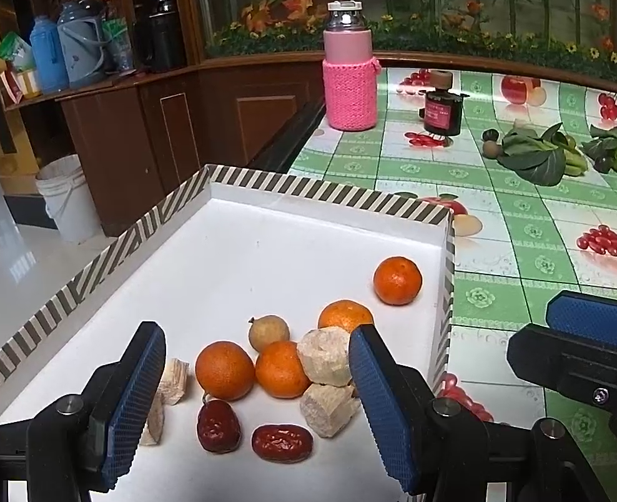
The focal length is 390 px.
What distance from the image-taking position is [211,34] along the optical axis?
1.286m

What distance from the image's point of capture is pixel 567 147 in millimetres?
421

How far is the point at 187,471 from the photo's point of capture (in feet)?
0.523

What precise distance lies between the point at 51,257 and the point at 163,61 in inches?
42.84

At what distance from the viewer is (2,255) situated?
63.14 inches

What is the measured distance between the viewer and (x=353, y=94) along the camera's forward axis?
0.500m

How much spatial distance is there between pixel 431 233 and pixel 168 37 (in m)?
1.328

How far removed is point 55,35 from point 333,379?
1683 mm

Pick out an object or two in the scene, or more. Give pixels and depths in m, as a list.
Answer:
- small dark jar [443, 110]: 0.497 m
- table [573, 207]: 0.357 m
- white tray [111, 263]: 0.242 m
- pink bottle [350, 79]: 0.487 m
- small brown fruit [268, 332]: 0.208 m

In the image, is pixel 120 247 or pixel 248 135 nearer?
pixel 120 247

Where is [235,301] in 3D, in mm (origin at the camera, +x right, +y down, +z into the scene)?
(-49, 34, 256)

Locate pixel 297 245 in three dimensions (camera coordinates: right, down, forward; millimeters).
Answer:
(-9, -4, 308)

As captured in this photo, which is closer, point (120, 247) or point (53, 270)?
point (120, 247)

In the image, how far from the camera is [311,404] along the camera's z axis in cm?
17.3

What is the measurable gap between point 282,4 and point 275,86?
1.031 feet

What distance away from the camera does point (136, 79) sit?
1.239m

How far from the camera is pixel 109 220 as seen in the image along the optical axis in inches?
64.08

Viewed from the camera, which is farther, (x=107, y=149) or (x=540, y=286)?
(x=107, y=149)
